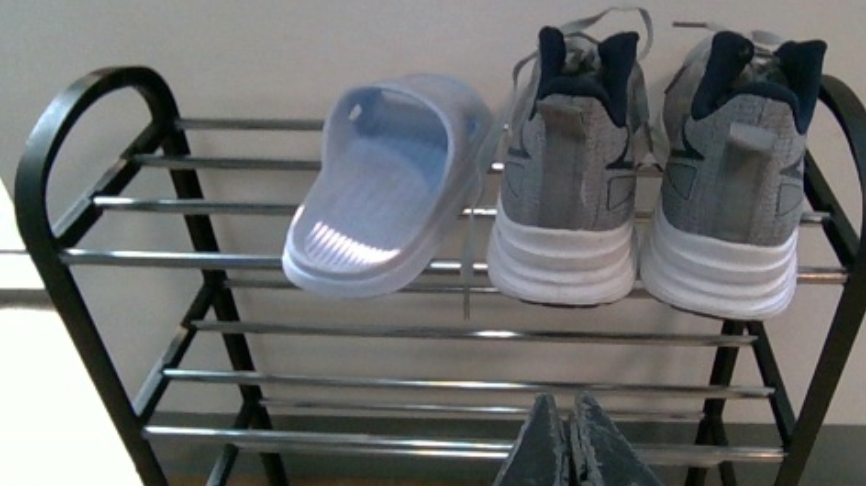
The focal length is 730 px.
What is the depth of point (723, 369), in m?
0.620
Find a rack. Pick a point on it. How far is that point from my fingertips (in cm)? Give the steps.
Where the fingertips would meet: pixel (564, 416), depth ≈ 10.0 cm
Rack: pixel (268, 474), depth ≈ 81.3 cm
Forward = object depth - fingertip depth = 81.3 - 10.0 = 71.3 cm
Right of the fingertips ≈ -27.4 cm
Down from the fingertips ≈ 22.5 cm
Straight-line distance = √(forward² + right² + down²) = √(71.3² + (-27.4)² + 22.5²) = 79.6 cm
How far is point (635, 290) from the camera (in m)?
0.377
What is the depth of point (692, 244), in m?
0.317
